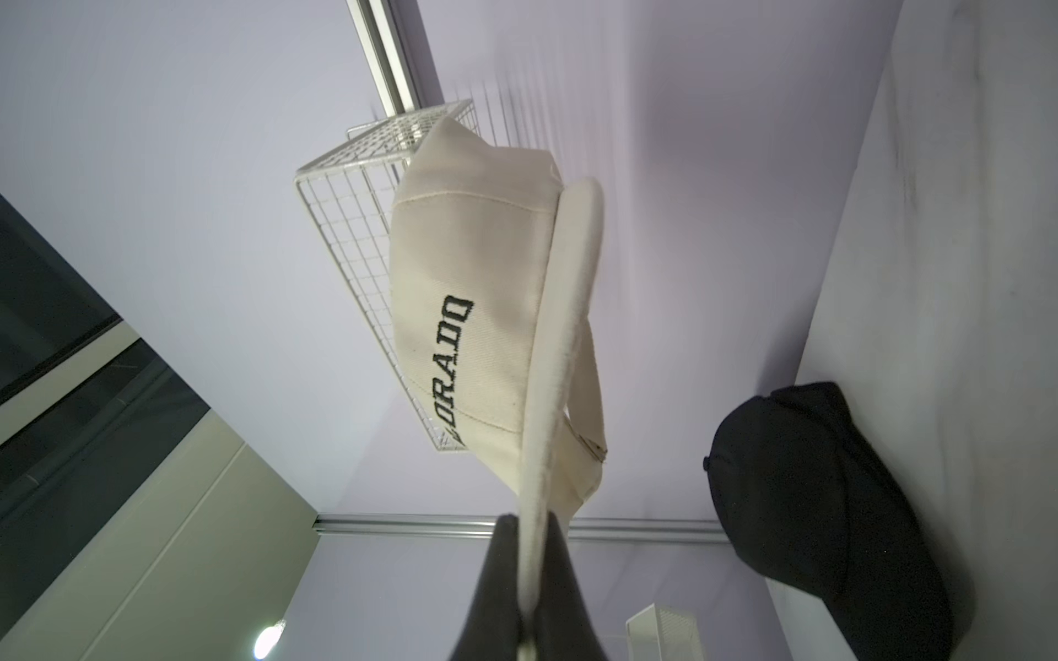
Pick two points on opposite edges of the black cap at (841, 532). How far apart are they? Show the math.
True span ≈ 14.0 cm
Endpoints: (769, 577), (903, 496)
Span in the image = √((903 − 769)² + (577 − 496)²) = 157 px
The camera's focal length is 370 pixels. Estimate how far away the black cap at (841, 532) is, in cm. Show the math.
Distance from the camera = focal length × true span ÷ span in the image = 370 × 14.0 ÷ 157 = 33.0 cm
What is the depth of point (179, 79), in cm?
35.2
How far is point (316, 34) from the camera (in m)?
0.321
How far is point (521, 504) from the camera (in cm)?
7.7
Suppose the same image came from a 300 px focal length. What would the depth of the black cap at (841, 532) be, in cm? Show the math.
Distance from the camera = focal length × true span ÷ span in the image = 300 × 14.0 ÷ 157 = 26.8 cm
